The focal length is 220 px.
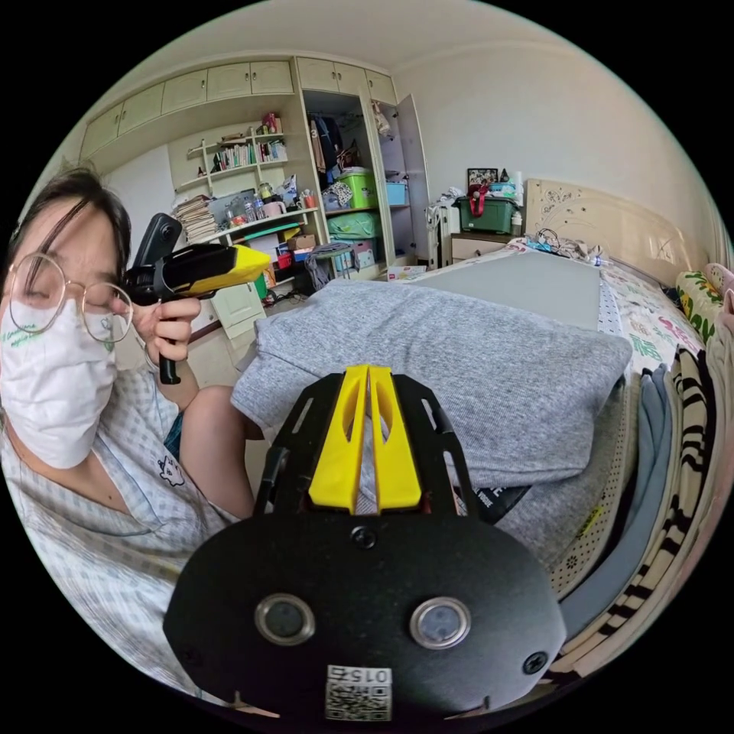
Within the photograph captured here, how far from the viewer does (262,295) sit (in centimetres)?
188.6

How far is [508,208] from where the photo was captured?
127.2 cm

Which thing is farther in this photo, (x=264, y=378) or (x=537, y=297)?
(x=537, y=297)

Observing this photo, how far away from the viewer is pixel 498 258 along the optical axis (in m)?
0.78

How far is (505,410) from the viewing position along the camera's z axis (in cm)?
14.4

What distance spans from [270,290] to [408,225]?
190.0cm

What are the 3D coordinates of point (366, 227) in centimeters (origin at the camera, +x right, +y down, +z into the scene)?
(2.0, -155.3, 202.4)

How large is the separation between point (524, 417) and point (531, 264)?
91.3 centimetres

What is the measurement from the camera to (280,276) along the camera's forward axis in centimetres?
205.6

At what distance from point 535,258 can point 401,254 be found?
2.14m

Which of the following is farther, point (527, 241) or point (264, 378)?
point (527, 241)

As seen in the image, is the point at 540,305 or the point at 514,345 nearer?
the point at 514,345

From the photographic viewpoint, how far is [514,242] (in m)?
1.19

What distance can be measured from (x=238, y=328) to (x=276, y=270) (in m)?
0.75

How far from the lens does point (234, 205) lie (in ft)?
4.54

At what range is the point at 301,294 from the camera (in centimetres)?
225.1

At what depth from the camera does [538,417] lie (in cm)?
13.0

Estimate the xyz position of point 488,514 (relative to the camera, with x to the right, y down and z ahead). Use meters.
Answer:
(0.086, 0.098, 0.116)

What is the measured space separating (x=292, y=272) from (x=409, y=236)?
62.19 inches

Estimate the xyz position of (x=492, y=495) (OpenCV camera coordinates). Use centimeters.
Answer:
(9.2, 8.8, 12.5)

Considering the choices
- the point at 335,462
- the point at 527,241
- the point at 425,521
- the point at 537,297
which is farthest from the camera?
the point at 527,241

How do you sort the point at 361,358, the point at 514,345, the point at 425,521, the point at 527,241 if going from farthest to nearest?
the point at 527,241 > the point at 361,358 > the point at 514,345 > the point at 425,521

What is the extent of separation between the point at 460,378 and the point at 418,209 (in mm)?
2822
